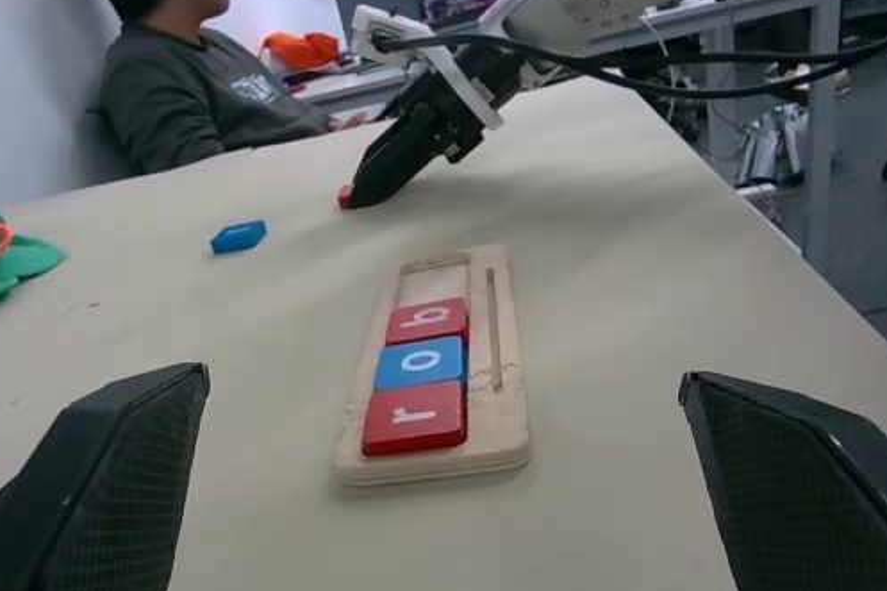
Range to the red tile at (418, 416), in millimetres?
Around 213 millimetres
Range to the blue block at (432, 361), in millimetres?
Around 240 millimetres
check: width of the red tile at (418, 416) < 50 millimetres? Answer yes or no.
Yes
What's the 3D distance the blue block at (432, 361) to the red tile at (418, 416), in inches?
Around 1.3 inches
